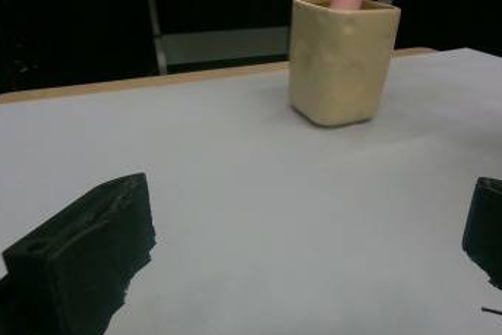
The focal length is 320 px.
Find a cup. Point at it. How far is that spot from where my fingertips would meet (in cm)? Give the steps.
Where the fingertips would meet: at (305, 197), depth ≈ 11.4 cm
Cup: at (341, 62), depth ≈ 28.5 cm
Forward = object depth - fingertip depth = 28.5 - 11.4 = 17.1 cm
Right of the fingertips ≈ 4.7 cm
Down from the fingertips ≈ -11.0 cm
Distance = √(forward² + right² + down²) = √(17.1² + 4.7² + (-11.0)²) = 20.9 cm
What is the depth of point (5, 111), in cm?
33.3
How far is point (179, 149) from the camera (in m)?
0.286
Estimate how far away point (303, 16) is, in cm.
29.4
